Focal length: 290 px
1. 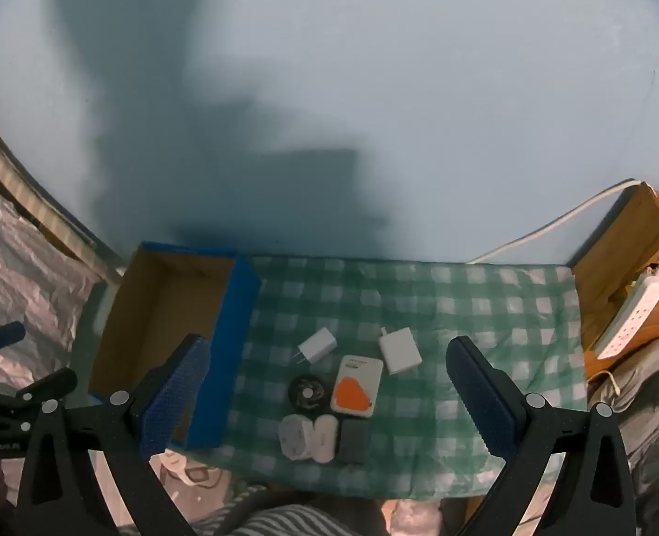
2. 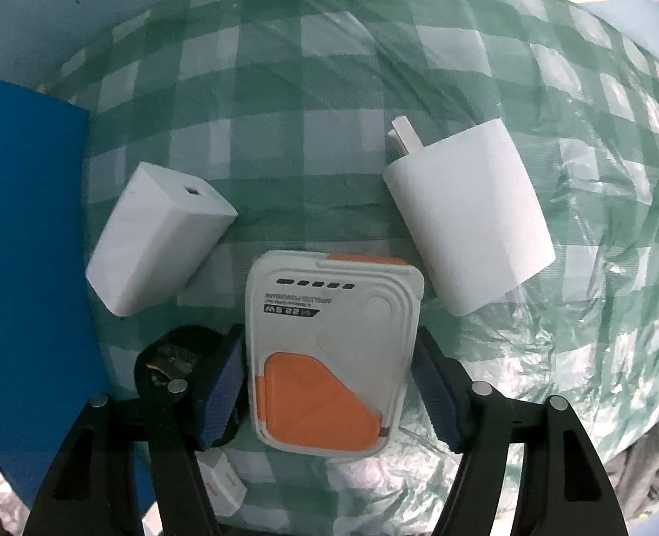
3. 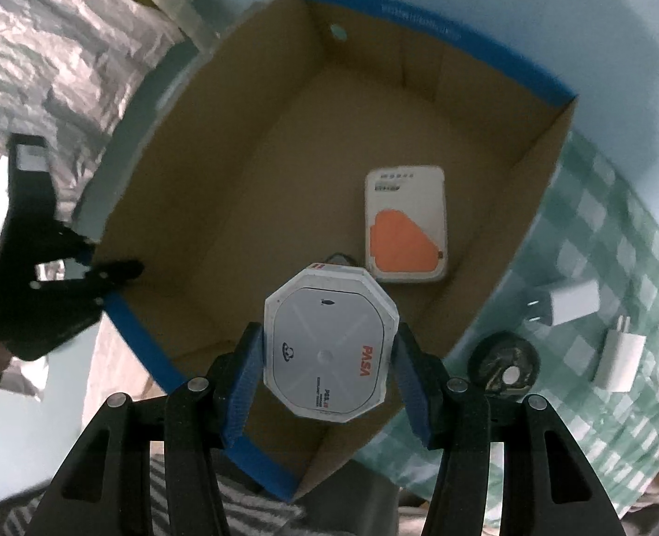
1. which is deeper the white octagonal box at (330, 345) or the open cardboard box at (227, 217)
The open cardboard box
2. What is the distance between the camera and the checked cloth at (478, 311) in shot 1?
43.6 cm
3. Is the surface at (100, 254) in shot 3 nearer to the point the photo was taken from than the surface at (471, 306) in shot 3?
No
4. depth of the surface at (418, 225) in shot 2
7.8 cm
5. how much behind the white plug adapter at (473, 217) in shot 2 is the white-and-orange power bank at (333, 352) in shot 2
2.2 cm
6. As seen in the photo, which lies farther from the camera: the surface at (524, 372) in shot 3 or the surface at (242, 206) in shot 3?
The surface at (242, 206) in shot 3
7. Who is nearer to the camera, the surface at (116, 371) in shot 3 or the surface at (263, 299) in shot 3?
The surface at (263, 299) in shot 3
